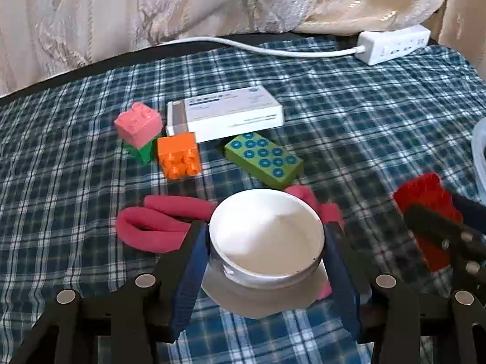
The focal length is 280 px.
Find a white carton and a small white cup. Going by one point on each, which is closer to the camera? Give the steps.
White carton: pixel (246, 110), depth ≈ 23.4 cm
Small white cup: pixel (267, 238), depth ≈ 11.4 cm
Compare the depths: 11.4 < 23.4
Closer to the camera: small white cup
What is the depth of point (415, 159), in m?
0.247
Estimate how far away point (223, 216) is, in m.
0.118
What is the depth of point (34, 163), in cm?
22.6
